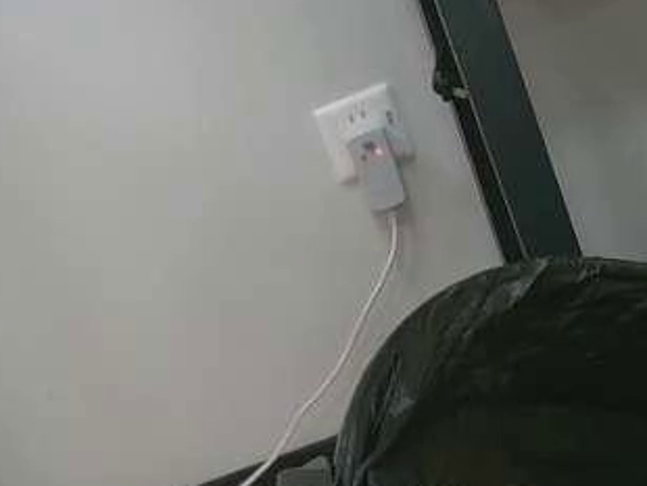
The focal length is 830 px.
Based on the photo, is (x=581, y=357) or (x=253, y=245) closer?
(x=581, y=357)

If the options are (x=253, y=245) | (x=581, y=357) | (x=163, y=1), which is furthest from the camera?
(x=253, y=245)

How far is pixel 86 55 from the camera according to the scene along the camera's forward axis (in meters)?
0.850

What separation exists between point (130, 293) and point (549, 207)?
502 mm

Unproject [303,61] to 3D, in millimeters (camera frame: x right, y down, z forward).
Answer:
(-21, -187, 863)

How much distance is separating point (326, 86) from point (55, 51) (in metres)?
0.282

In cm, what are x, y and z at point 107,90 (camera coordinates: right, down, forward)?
(-22.6, -15.8, 86.1)

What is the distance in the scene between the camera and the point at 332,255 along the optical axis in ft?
3.039

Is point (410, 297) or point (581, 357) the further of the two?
point (410, 297)

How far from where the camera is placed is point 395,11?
85.4 cm

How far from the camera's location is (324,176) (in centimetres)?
89.9

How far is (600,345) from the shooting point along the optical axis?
11.95 inches

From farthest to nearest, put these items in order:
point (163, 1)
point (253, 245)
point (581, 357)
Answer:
point (253, 245), point (163, 1), point (581, 357)

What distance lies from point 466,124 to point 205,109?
0.919 feet

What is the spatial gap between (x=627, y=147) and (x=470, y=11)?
14.94 inches

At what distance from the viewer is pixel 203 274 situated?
0.925 metres

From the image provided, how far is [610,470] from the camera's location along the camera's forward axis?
0.319 meters

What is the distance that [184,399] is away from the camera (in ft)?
3.183

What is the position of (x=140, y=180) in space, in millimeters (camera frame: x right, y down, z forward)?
(-199, -67, 891)

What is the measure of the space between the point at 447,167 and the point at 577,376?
60.9cm

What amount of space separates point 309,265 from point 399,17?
0.283 m

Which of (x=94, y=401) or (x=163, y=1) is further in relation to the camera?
(x=94, y=401)

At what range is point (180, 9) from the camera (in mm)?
842
